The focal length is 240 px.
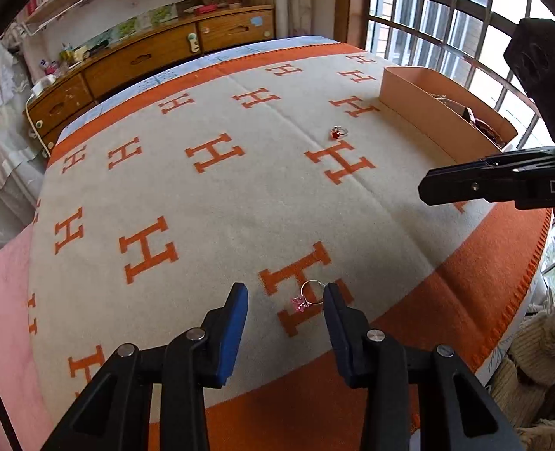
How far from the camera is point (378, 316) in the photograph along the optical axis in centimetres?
12.7

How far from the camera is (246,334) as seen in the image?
127 mm

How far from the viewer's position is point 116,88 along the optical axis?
70.3 cm

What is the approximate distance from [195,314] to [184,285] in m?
0.021

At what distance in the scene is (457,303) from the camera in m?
0.123

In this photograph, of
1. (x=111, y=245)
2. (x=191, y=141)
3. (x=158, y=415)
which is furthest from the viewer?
(x=191, y=141)

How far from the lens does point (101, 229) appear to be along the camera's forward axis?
0.564 feet

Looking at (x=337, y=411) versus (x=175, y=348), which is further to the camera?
(x=337, y=411)

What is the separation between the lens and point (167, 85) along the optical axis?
0.329 metres

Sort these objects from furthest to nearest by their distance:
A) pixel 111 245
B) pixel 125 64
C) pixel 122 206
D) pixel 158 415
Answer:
1. pixel 125 64
2. pixel 122 206
3. pixel 111 245
4. pixel 158 415

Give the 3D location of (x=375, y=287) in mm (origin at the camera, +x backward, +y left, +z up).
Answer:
(-137, -61, -39)

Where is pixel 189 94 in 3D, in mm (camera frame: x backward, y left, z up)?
(-293, 128, 190)

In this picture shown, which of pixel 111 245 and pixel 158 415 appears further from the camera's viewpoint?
pixel 111 245

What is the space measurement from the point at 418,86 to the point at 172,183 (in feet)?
1.205

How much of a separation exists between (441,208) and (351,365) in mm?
164

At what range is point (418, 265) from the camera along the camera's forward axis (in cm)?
14.2

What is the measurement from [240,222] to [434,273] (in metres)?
0.143

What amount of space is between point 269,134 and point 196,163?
0.076m

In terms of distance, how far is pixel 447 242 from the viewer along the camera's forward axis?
5.87 inches

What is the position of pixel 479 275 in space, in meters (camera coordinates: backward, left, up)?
(-0.131, -0.155, -0.038)

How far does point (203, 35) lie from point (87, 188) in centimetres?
89.1

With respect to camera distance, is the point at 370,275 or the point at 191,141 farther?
the point at 191,141

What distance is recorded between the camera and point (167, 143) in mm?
228
